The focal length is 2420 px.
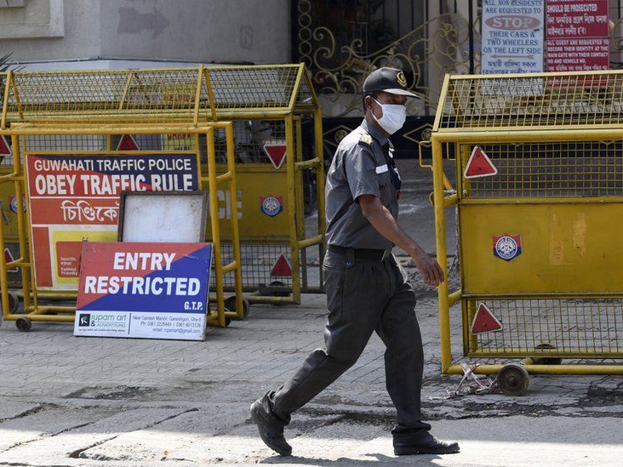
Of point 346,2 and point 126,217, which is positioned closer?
point 126,217

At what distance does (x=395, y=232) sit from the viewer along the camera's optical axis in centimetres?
1100

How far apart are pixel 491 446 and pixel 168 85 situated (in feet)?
29.0

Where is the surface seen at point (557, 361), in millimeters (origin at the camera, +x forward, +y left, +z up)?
(14871, -1510, -785)

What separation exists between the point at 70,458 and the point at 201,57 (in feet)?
58.0

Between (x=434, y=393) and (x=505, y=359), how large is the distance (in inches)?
41.8

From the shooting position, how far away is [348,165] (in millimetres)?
11350

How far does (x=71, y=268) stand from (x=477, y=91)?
5.98 meters

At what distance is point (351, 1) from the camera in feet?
107

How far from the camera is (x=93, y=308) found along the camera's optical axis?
1885 cm

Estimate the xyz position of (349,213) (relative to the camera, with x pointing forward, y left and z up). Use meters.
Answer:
(11.44, -0.18, 0.09)

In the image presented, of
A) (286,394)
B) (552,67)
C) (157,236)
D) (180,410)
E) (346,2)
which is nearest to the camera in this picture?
(286,394)

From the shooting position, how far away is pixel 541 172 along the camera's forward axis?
47.0 feet

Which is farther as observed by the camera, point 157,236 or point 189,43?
point 189,43

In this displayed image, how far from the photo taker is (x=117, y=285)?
18788 millimetres

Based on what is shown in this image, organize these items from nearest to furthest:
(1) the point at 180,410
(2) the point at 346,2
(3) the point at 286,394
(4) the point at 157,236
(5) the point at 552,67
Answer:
(3) the point at 286,394
(1) the point at 180,410
(4) the point at 157,236
(5) the point at 552,67
(2) the point at 346,2

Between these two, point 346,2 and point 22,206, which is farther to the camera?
point 346,2

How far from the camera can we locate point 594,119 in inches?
555

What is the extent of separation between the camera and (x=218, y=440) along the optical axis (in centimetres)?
1248

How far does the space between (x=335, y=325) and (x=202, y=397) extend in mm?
3298

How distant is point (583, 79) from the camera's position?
48.6 feet

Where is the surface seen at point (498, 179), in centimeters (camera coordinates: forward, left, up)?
(1456, -112, 32)

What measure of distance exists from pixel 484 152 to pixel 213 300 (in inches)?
266
